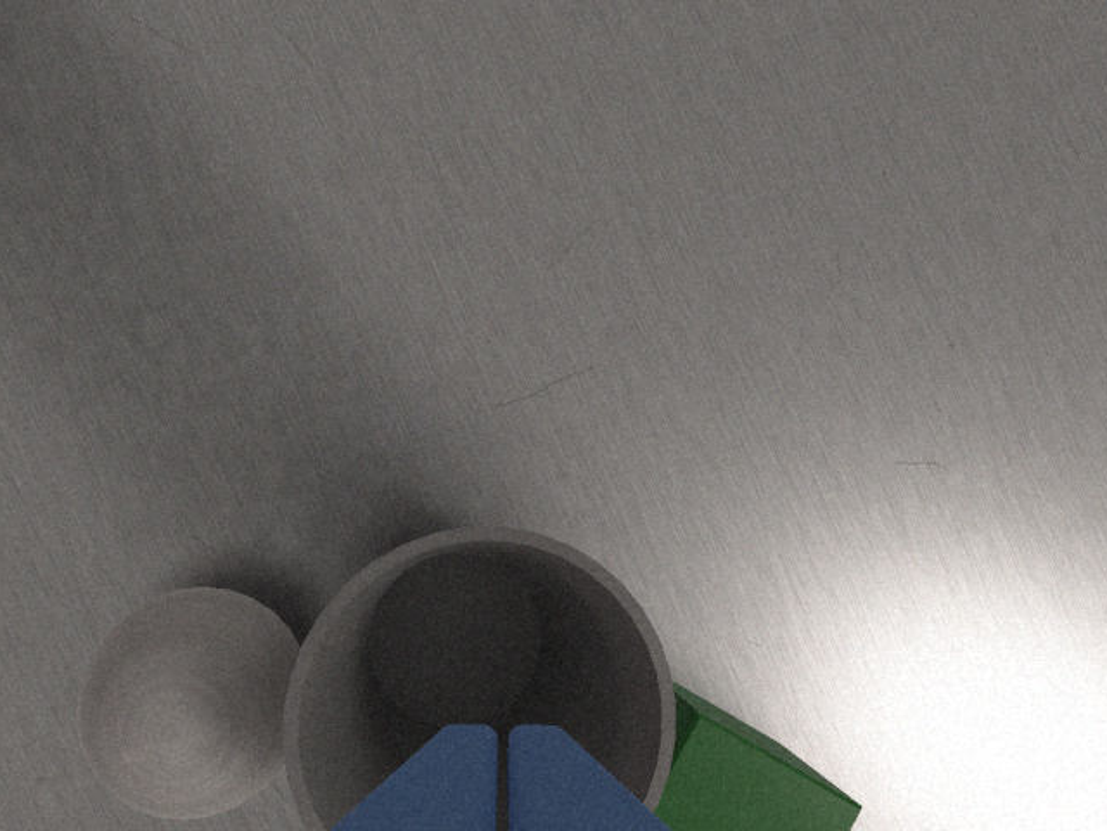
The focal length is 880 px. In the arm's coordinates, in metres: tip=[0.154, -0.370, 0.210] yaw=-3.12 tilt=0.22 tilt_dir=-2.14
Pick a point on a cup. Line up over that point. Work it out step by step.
Cup: at (474, 667)
Going straight down, the gripper lands at: (431, 556)
Offset right in the image ≈ 0.013 m
Offset up in the image ≈ -0.034 m
Image right, in the arm's axes = (cos(yaw), sin(yaw)) = (cos(-3.12), sin(-3.12)) = (-1.000, -0.022)
Image up, in the arm's axes = (-sin(yaw), cos(yaw)) = (0.022, -1.000)
Move = offset right × image right + offset up × image up = 0.013 × (-1.000, -0.022) + (-0.034) × (0.022, -1.000) = (-0.014, 0.034) m
Goal = tip + move = (0.154, -0.370) + (-0.014, 0.034) = (0.140, -0.336) m
Distance to move = √((-0.014)² + 0.034²) = 0.037 m
Lined up before the move (within 0.02 m)? 0.037 ≥ 0.02, so no
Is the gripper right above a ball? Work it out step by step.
Ball: at (187, 703)
Going straight down, the gripper lands at: (431, 556)
Offset right in the image ≈ -0.058 m
Offset up in the image ≈ -0.029 m
Image right, in the arm's axes = (cos(yaw), sin(yaw)) = (cos(-3.12), sin(-3.12)) = (-1.000, -0.022)
Image up, in the arm's axes = (-sin(yaw), cos(yaw)) = (0.022, -1.000)
Move = offset right × image right + offset up × image up = -0.058 × (-1.000, -0.022) + (-0.029) × (0.022, -1.000) = (0.057, 0.030) m
Goal = tip + move = (0.154, -0.370) + (0.057, 0.030) = (0.211, -0.340) m
Distance to move = √(0.057² + 0.030²) = 0.064 m
Lined up (within 0.02 m)? 0.064 ≥ 0.02, so no
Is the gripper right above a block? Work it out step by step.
Block: at (742, 779)
Going straight down, the gripper lands at: (431, 556)
Offset right in the image ≈ 0.077 m
Offset up in the image ≈ -0.053 m
Image right, in the arm's axes = (cos(yaw), sin(yaw)) = (cos(-3.12), sin(-3.12)) = (-1.000, -0.022)
Image up, in the arm's axes = (-sin(yaw), cos(yaw)) = (0.022, -1.000)
Move = offset right × image right + offset up × image up = 0.077 × (-1.000, -0.022) + (-0.053) × (0.022, -1.000) = (-0.078, 0.051) m
Goal = tip + move = (0.154, -0.370) + (-0.078, 0.051) = (0.076, -0.319) m
Distance to move = √((-0.078)² + 0.051²) = 0.093 m
Lined up (within 0.02 m)? 0.093 ≥ 0.02, so no
